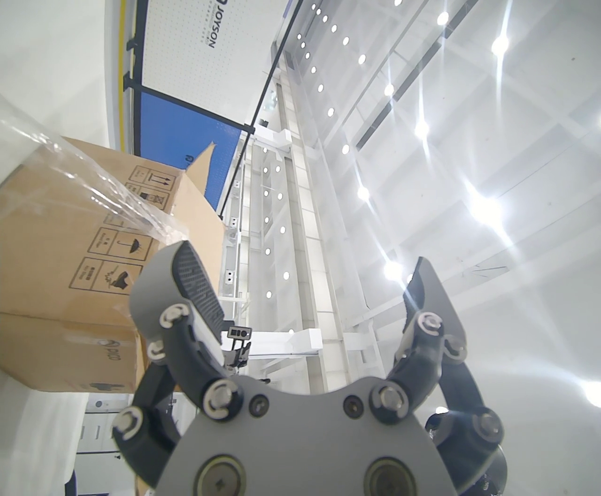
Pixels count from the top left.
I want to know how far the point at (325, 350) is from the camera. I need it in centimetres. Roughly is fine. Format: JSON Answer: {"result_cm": 695}
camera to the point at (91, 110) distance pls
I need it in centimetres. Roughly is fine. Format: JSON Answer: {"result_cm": 33}
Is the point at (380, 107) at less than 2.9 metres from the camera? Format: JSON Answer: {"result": false}
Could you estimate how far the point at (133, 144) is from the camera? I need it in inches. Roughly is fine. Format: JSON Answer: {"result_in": 90}
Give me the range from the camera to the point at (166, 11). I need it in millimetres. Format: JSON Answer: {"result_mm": 1481}
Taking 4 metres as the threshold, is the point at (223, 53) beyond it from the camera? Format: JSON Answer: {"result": false}
